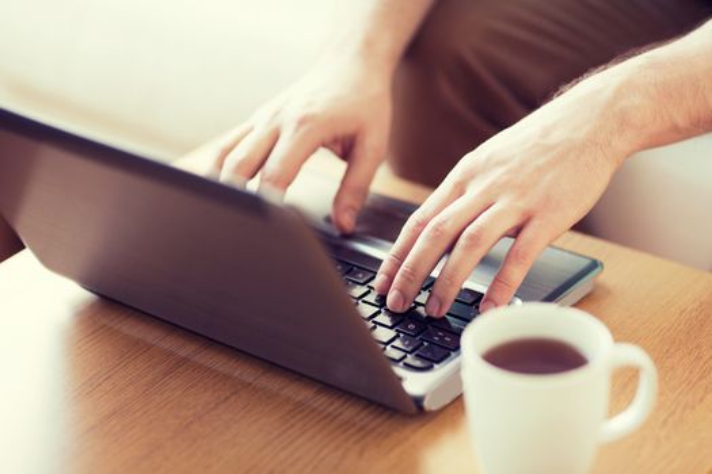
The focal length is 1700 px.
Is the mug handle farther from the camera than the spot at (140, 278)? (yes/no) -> no
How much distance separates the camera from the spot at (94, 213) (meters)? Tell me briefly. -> Somewhere near 1.24 m.
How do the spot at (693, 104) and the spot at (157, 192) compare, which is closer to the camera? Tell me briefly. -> The spot at (157, 192), it seems.
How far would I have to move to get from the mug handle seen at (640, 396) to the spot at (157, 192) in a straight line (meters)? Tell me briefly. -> It comes to 0.35 m.
